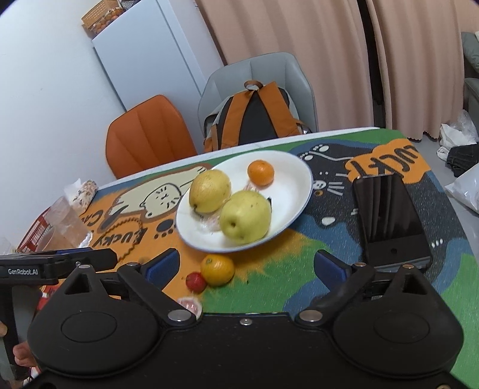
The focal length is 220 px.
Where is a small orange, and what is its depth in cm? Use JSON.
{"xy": [260, 171], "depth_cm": 34.4}
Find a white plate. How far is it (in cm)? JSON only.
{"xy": [290, 191], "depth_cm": 32.6}
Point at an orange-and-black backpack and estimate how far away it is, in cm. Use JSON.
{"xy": [263, 112], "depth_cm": 70.0}
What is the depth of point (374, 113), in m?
1.385
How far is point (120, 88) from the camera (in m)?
1.036
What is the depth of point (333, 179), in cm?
32.8
